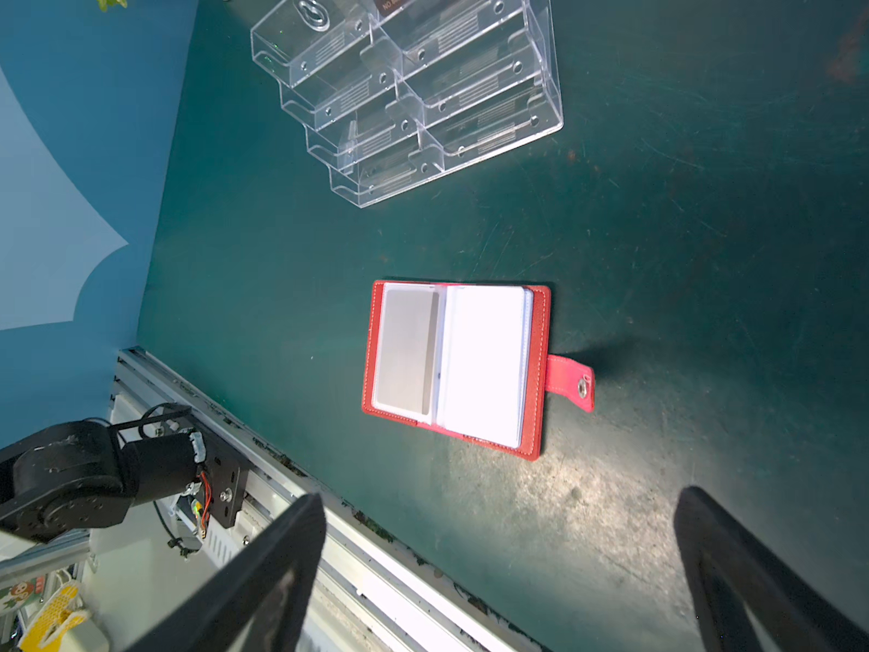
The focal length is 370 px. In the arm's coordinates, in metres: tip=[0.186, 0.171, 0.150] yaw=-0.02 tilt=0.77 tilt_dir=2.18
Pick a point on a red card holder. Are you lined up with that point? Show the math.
Red card holder: pixel (556, 374)
Going straight down, the gripper lands at: (605, 439)
Gap right in the picture: about -0.029 m
Gap up in the picture: about 0.035 m
Picture right, in the arm's axes = (cos(yaw), sin(yaw)) = (cos(-0.02), sin(-0.02)) = (1.000, -0.020)
Picture up, in the arm's axes = (-sin(yaw), cos(yaw)) = (0.020, 1.000)
Move = gap right * picture right + gap up * picture up = -0.029 * (1.000, -0.020) + 0.035 * (0.020, 1.000) = (-0.028, 0.036) m
Target = tip + move = (0.186, 0.171) + (-0.028, 0.036) = (0.158, 0.207) m
Distance to move = sqrt((-0.028)^2 + 0.036^2) = 0.046 m
Lined up (within 0.02 m)? 0.046 >= 0.02, so no
